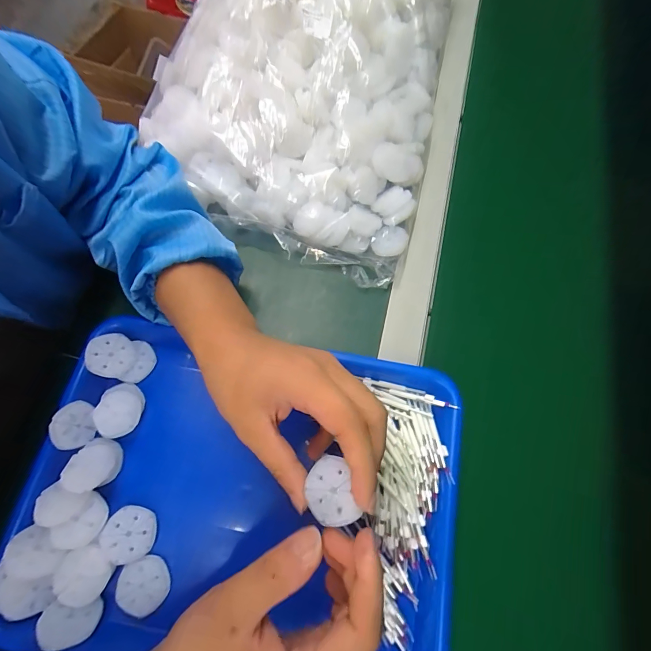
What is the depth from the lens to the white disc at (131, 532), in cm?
28.5
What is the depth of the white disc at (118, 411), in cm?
31.5
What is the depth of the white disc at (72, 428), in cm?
30.0
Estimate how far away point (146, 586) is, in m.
0.28
